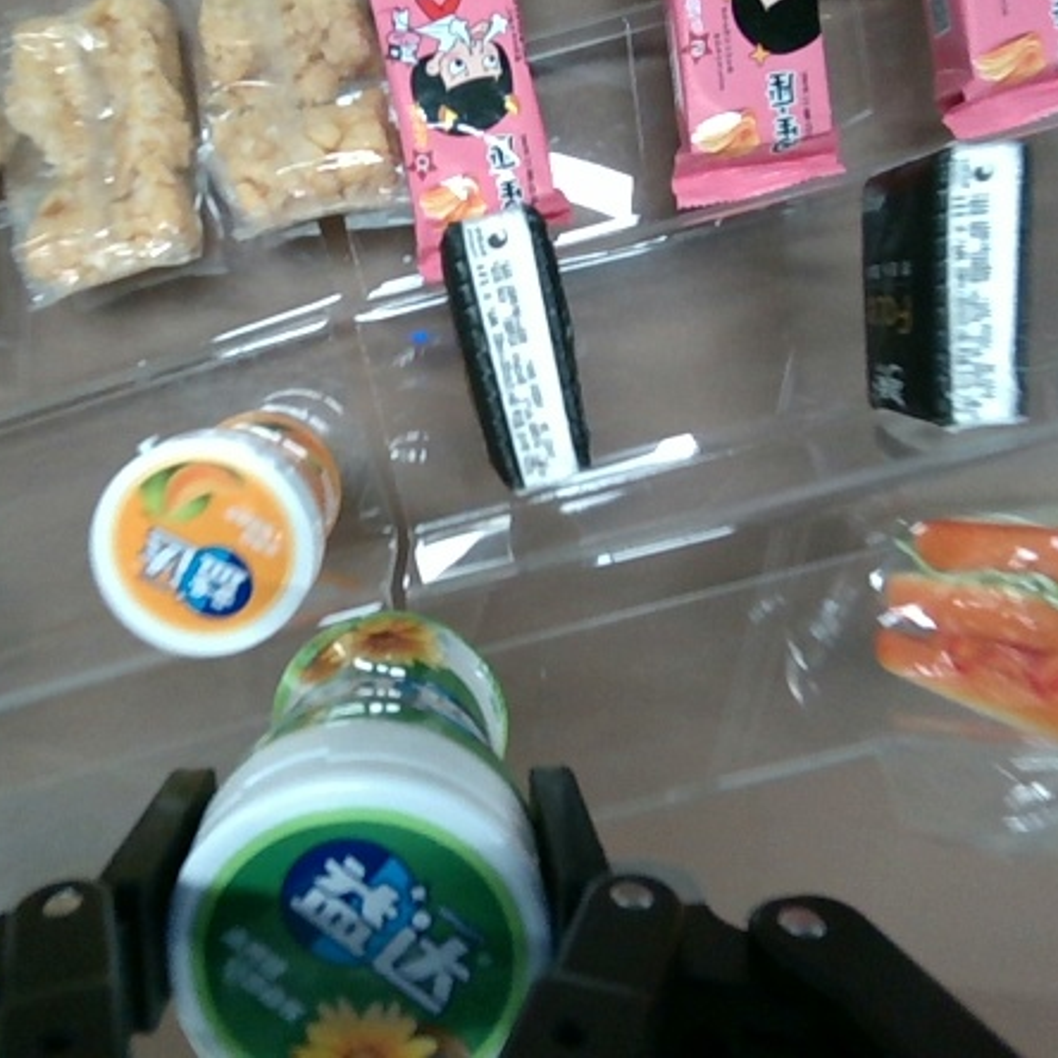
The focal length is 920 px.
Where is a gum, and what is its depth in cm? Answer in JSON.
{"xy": [363, 892], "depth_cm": 12.1}
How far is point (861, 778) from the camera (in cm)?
41.2
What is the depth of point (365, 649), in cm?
18.2
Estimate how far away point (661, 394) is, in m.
0.39
